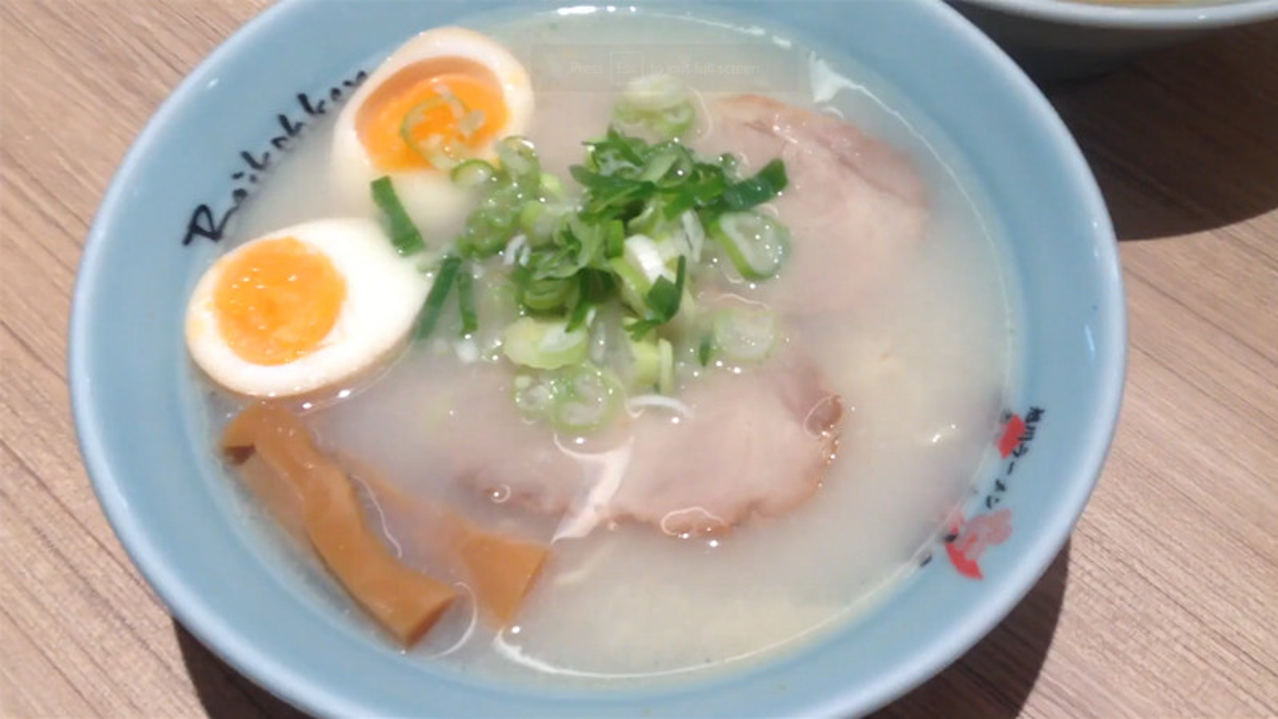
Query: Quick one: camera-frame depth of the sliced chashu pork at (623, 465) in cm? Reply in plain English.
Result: Depth: 31.2 cm.
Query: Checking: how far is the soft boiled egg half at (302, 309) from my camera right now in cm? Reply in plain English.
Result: I'd say 32.1 cm.
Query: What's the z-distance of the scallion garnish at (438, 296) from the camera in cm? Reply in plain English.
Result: Its depth is about 32.6 cm.
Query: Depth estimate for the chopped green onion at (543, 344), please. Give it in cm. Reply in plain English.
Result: Roughly 31.6 cm.
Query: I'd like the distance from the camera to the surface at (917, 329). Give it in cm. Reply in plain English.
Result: Roughly 32.7 cm.
